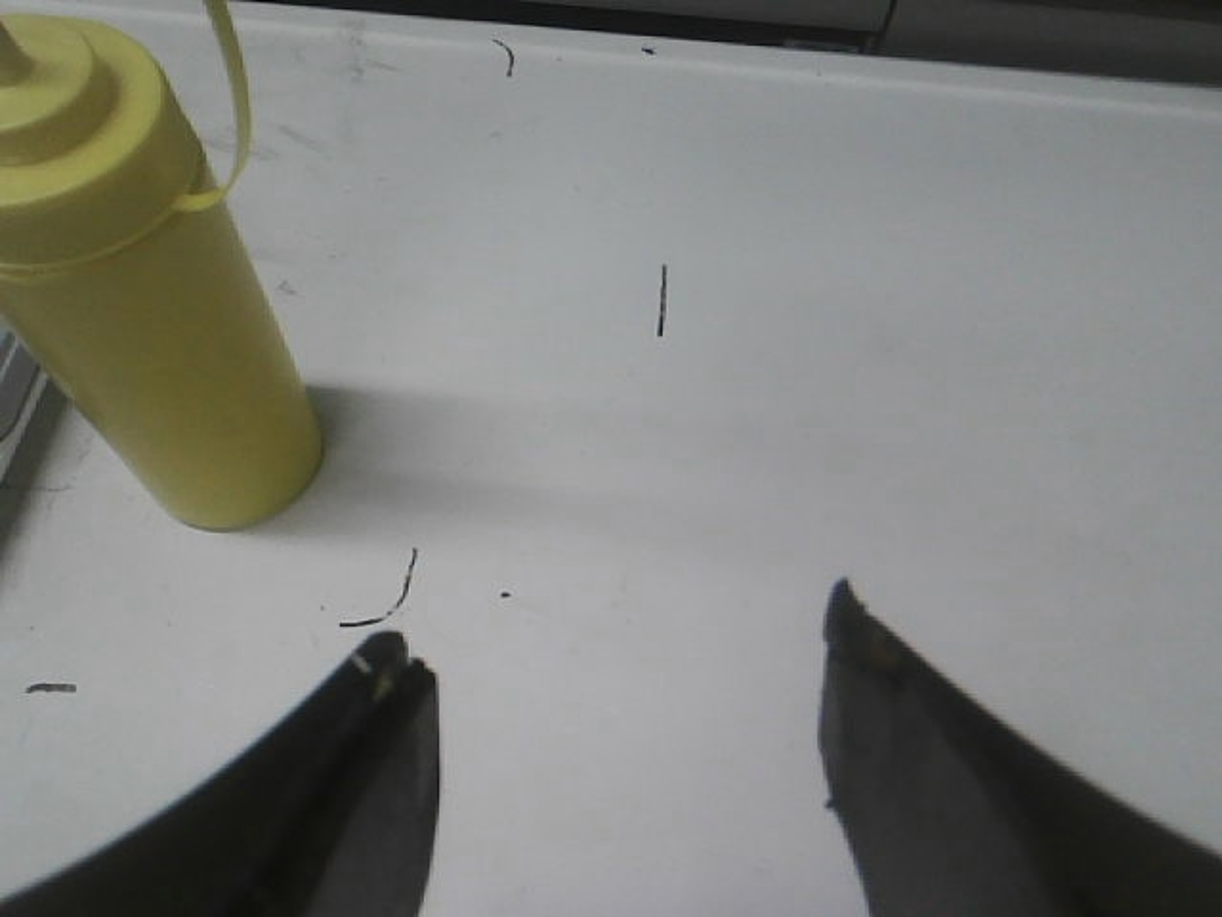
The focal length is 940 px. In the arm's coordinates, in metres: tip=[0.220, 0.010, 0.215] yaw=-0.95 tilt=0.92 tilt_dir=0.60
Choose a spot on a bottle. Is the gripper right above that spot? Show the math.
Bottle: pixel (144, 308)
Where the gripper would land: (611, 896)
Offset right in the image: about -0.114 m
Offset up in the image: about 0.116 m
Image right, in the arm's axes = (cos(yaw), sin(yaw)) = (cos(-0.95), sin(-0.95)) = (0.582, -0.813)
Image up, in the arm's axes = (-sin(yaw), cos(yaw)) = (0.813, 0.582)
Move = offset right * image right + offset up * image up = -0.114 * (0.582, -0.813) + 0.116 * (0.813, 0.582) = (0.028, 0.160) m
New position = tip + move = (0.220, 0.010) + (0.028, 0.160) = (0.248, 0.170) m
Length of the move = sqrt(0.028^2 + 0.160^2) = 0.162 m
Lined up (within 0.02 m)? 0.162 >= 0.02, so no
